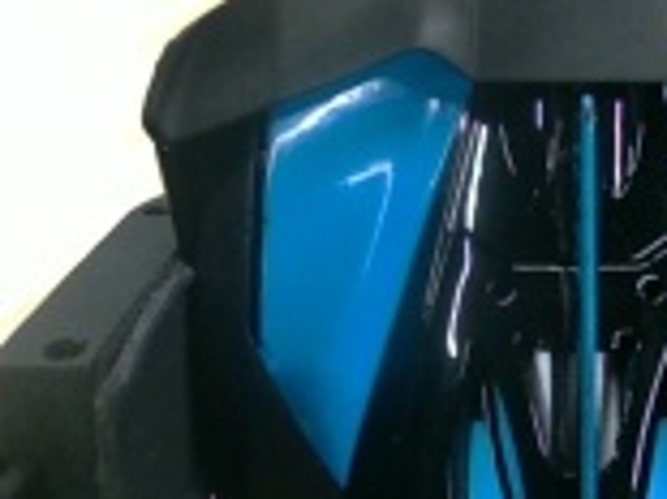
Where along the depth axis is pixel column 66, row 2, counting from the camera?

33.9 cm.

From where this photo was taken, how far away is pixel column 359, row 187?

7.6 cm.

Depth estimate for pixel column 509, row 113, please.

7.3 cm.

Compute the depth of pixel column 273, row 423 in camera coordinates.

8.0 cm.

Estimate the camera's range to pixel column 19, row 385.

7.0 cm.

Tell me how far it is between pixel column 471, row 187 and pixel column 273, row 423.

2.6 cm.

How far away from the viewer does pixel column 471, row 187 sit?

7.4 cm.

